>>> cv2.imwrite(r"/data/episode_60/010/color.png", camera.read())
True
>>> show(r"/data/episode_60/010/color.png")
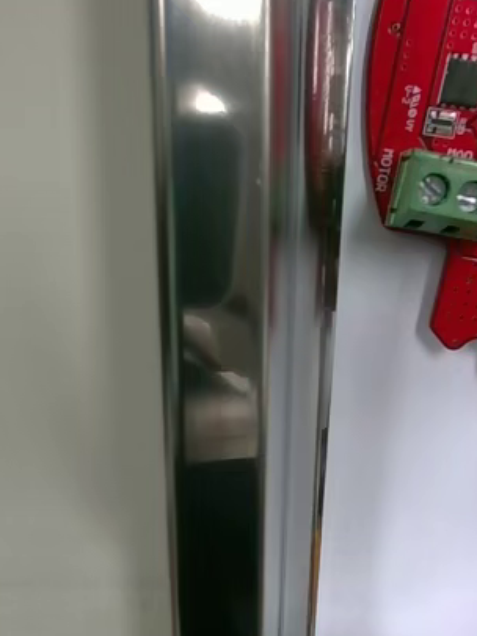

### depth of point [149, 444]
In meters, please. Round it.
I'd estimate 0.11m.

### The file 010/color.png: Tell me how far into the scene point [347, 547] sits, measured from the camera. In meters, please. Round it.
Roughly 0.12m.

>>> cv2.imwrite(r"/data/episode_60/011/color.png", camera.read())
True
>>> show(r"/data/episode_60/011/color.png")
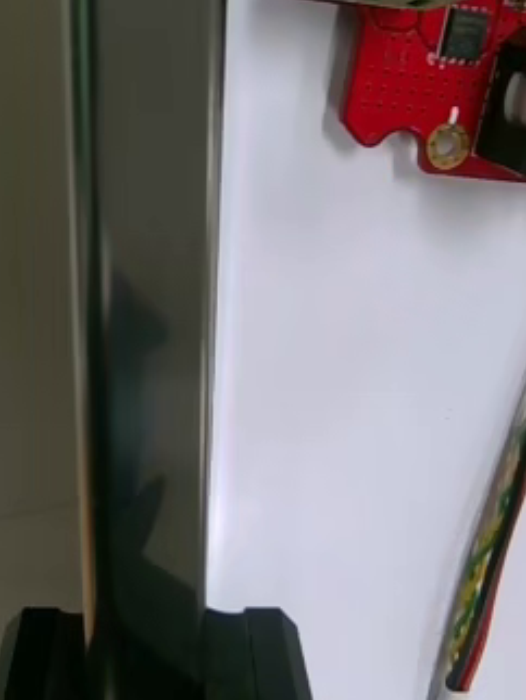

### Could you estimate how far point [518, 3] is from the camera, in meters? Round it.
About 0.12m from the camera.

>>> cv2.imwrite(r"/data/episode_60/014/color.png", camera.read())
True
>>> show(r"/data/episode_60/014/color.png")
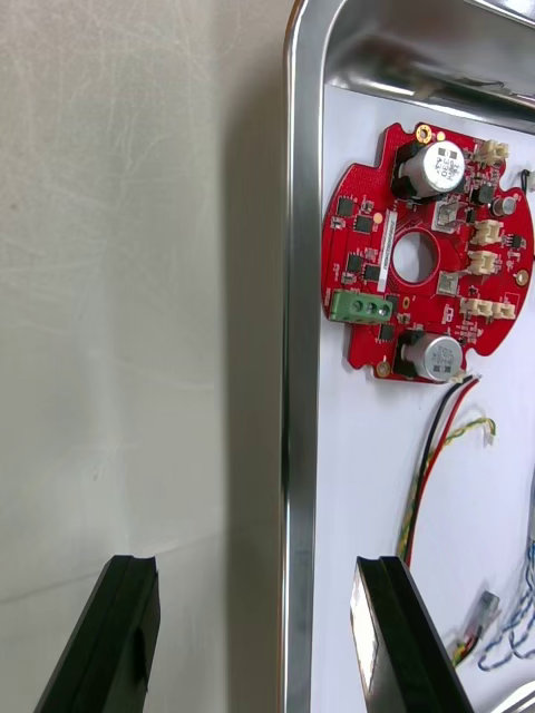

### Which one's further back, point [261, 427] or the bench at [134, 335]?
It's point [261, 427].

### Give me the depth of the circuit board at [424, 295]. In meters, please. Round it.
0.15m, roughly.

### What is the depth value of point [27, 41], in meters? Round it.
Roughly 0.11m from the viewpoint.

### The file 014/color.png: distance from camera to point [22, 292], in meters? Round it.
0.11m.

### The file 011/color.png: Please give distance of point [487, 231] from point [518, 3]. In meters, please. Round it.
The distance is about 0.04m.

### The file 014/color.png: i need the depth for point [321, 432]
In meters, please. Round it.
Depth: 0.17m.

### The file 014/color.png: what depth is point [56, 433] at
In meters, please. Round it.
I'd estimate 0.12m.

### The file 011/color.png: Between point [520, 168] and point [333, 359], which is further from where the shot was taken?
The farther one is point [333, 359].

